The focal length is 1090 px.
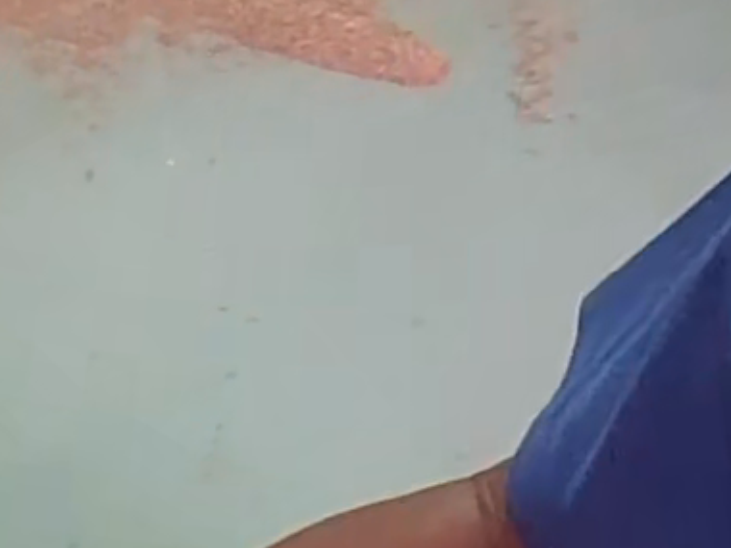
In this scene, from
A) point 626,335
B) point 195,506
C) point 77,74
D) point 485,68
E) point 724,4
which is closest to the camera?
point 626,335

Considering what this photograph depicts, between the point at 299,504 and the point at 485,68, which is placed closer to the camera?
the point at 299,504

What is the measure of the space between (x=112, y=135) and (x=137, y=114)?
47mm

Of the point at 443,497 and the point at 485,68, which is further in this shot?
the point at 485,68

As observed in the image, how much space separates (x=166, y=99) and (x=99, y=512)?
1.612ft

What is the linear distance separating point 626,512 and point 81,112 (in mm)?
767

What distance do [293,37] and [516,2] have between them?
29.8cm

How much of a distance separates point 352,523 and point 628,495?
0.358ft

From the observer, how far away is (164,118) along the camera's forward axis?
102.7 centimetres

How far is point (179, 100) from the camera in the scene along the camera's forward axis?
3.467 ft

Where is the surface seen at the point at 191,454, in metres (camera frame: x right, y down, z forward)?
(-0.117, 0.120, 0.734)

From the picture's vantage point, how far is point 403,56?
1182 millimetres

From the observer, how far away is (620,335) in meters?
0.388

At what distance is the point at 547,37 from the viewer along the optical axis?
123.5 centimetres

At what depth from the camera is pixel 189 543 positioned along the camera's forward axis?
2.293 ft

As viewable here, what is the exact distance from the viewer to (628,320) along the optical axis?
391 mm

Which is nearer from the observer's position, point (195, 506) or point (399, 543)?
point (399, 543)

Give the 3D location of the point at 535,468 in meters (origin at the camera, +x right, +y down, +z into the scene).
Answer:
(0.052, 0.061, 0.378)

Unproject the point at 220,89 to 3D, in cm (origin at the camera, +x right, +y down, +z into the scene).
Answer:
(-14.7, -18.9, 109.5)

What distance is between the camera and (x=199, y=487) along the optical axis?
72.6cm

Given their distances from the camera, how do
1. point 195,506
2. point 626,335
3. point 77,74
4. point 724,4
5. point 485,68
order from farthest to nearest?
point 724,4, point 485,68, point 77,74, point 195,506, point 626,335

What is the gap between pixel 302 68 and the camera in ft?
3.711

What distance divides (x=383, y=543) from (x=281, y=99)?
0.754 metres
